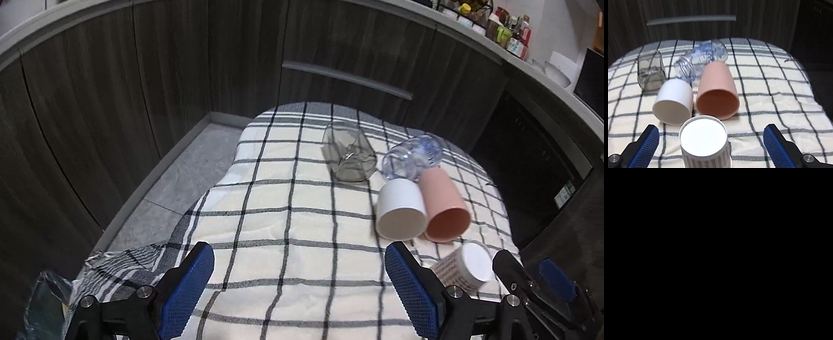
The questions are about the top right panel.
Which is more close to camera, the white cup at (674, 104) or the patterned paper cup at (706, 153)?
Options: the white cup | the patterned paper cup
the patterned paper cup
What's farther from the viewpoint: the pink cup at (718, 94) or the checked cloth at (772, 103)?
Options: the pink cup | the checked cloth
the checked cloth
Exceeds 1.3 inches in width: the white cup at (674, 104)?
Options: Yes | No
Yes
